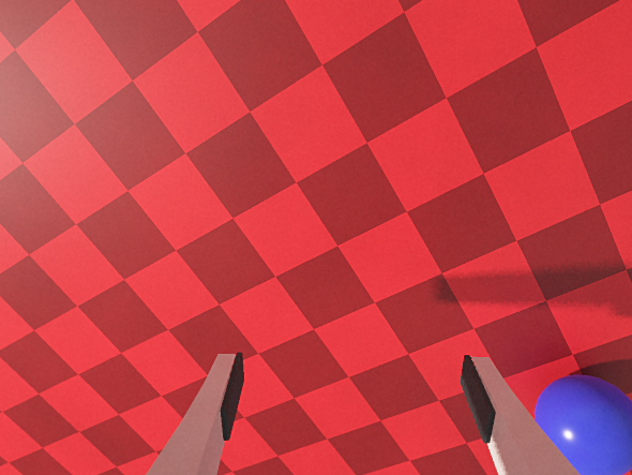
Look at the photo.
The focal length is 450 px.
Could you estimate how far point column 81, row 435 is from the camera (centimetres)? Roughly is fine.
26 cm

Point column 364, row 344 vs point column 20, row 50: is the first one farther from the camera?
Yes

If you measured straight from the ball at column 591, row 426 to point column 20, row 50 with a ruler, what would you get (centimetres)? Roughly is fine.
26 cm

What is the distance between the camera and the ball at column 591, row 426 (centimetres)? Roughly is fine.
17 cm

Point column 320, row 117 closer than point column 197, row 249?
Yes

